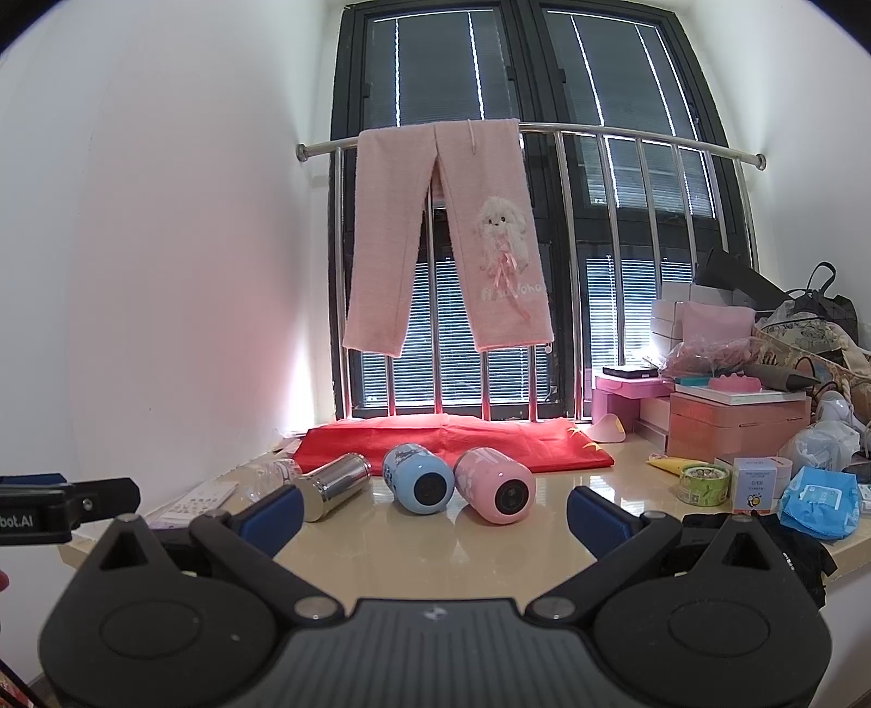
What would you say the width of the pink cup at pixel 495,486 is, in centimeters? 8.2 cm
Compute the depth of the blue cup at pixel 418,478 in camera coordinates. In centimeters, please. 52.5 cm
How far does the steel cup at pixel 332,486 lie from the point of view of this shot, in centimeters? 52.8 cm
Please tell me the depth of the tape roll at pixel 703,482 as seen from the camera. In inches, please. 18.4 in
